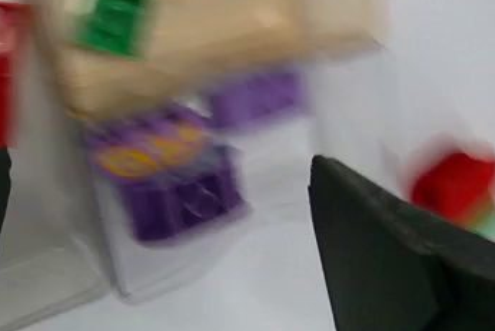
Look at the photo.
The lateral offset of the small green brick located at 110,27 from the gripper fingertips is 28 mm left.
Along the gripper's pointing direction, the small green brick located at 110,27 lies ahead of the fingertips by 118 mm.
